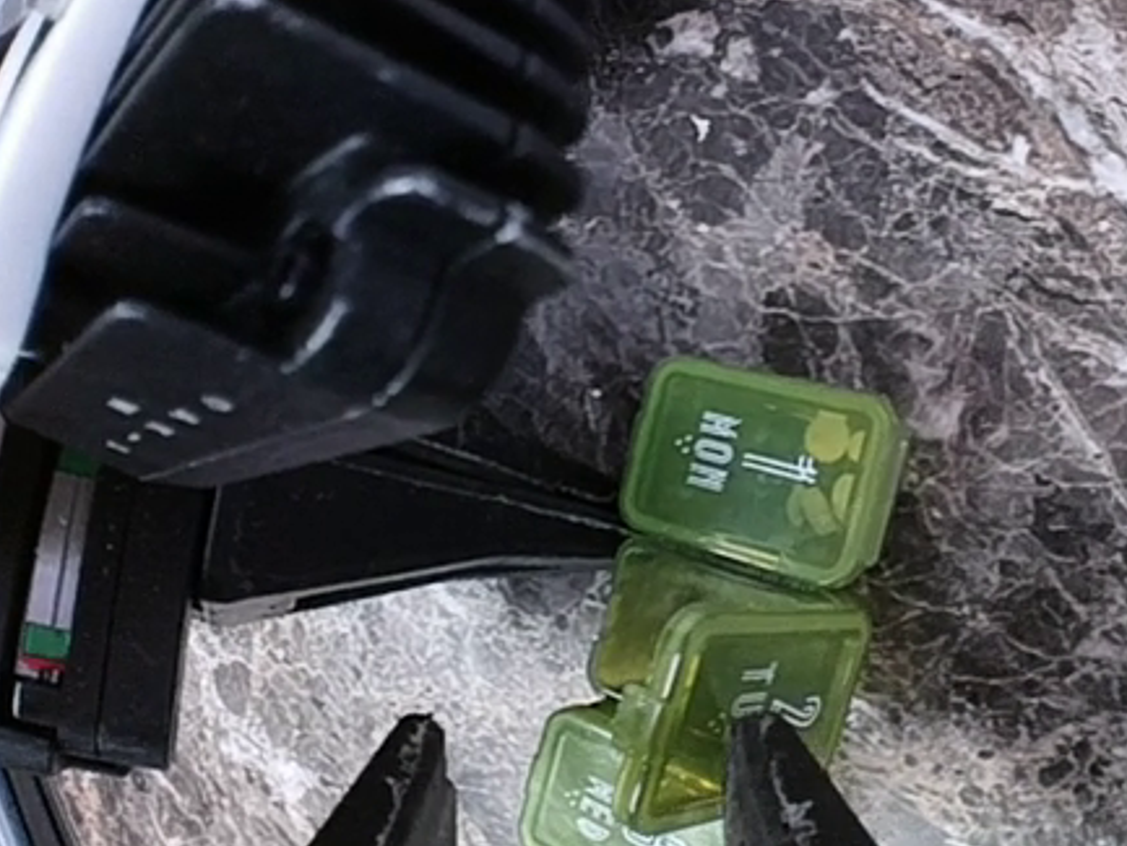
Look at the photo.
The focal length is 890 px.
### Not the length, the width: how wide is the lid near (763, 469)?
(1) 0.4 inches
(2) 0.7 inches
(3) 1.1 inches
3

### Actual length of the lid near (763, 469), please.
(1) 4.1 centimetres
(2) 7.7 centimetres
1

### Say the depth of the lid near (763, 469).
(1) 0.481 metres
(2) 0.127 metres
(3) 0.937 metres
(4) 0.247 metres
2

